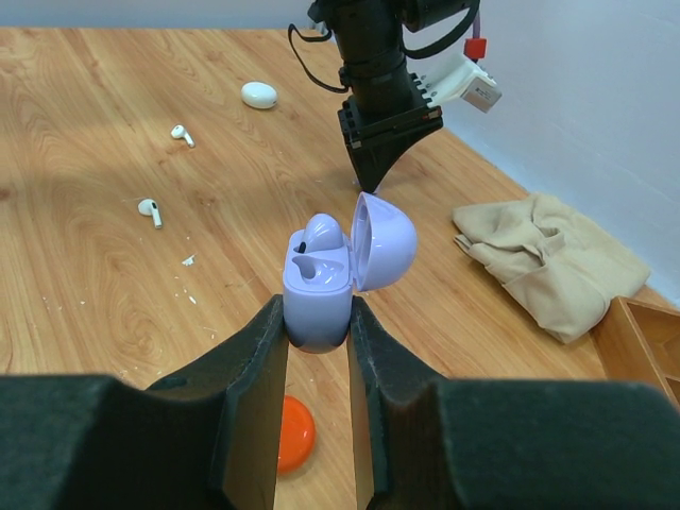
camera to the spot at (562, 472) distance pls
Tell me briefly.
Close to 3.0 cm.
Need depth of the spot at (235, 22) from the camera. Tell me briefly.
About 75.7 cm from the camera.
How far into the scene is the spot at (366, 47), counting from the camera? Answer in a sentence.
The camera is 34.2 cm from the spot at (366, 47).
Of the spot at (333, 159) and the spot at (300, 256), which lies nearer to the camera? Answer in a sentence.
The spot at (300, 256) is closer.
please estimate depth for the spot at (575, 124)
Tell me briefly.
55.4 cm or so.
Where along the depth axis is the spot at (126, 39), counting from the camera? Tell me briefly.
Roughly 61.1 cm.
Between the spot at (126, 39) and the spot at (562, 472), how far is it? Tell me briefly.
Close to 74.7 cm.
